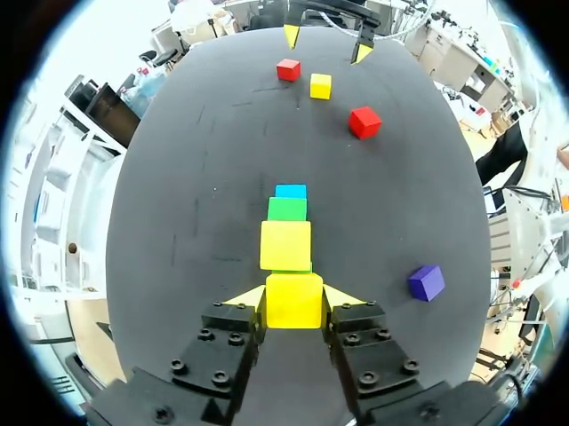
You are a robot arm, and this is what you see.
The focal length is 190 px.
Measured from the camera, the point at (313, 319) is 9.3 centimeters away.
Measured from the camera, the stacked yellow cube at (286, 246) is 11.4 centimeters away.
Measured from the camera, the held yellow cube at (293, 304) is 9.5 centimeters away.
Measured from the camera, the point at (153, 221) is 21.4 centimeters away.
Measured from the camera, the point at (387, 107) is 24.4 centimeters away.
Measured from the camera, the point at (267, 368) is 16.6 centimeters away.
